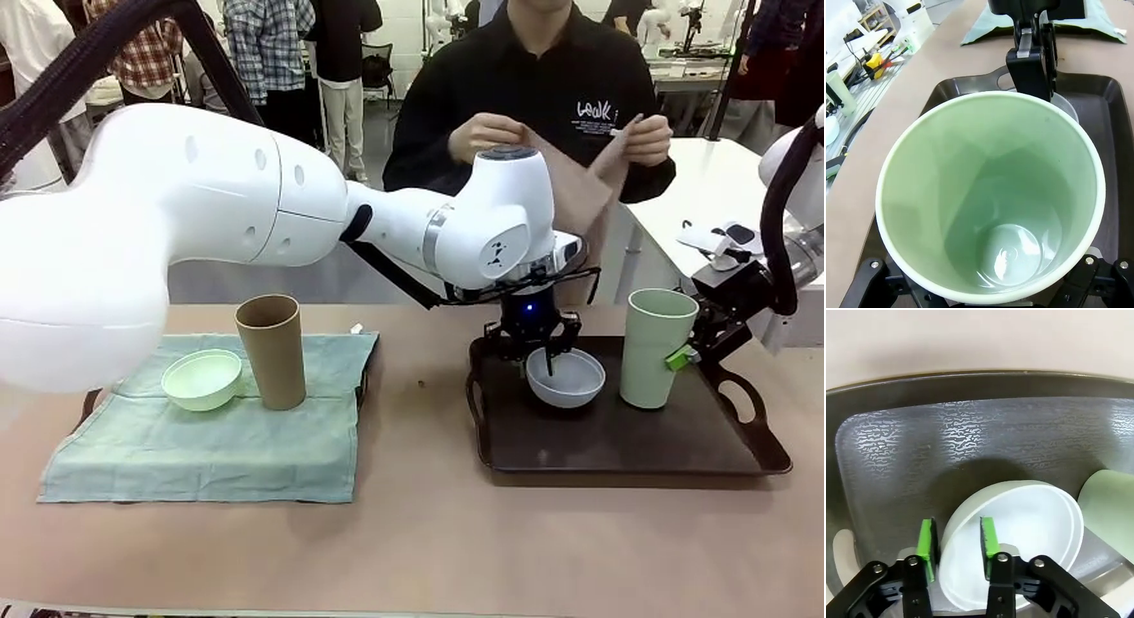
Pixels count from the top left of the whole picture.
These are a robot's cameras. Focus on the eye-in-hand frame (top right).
**Please report the distance between the lens and pixel (921,224). Round it. Don't use digits.**
Eleven centimetres.

**What depth does the camera see the side bench at (864,106) at? Round it. Don't use digits.**
Seventy-four centimetres.

**What's the camera's distance to pixel (920,182)? Round it. Don't use digits.**
Twelve centimetres.

**Which has more distance from the camera: pixel (867,182) or pixel (1014,205)?**
Pixel (867,182).

**Range to pixel (1020,31)? Round it. Don't use digits.**
Eighteen centimetres.

**Which object lies further away from the lens, pixel (1086,194) or pixel (831,131)?**
Pixel (831,131).

**Find the distance between the side bench at (864,106) and pixel (1086,194). Round it. Don't use digits.**
Eighty-one centimetres.

**Determine the distance from pixel (921,224) to pixel (1020,31). Round it. Don't use digits.**
Seventeen centimetres.

